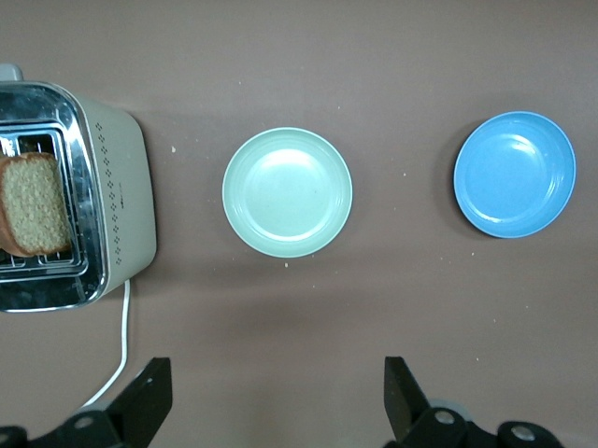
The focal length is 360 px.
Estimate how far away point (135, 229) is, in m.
0.483
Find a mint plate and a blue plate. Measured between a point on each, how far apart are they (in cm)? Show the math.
Mint plate: pixel (287, 192), depth ≈ 57.2 cm
Blue plate: pixel (515, 175), depth ≈ 58.1 cm
Gap across the image ≈ 36.9 cm
Depth gap = 58.1 - 57.2 = 0.9 cm
Total distance = √(gap across the image² + depth gap²) = √(36.9² + 0.9²) = 36.9 cm
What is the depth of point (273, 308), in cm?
60.5
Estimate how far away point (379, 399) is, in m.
0.639
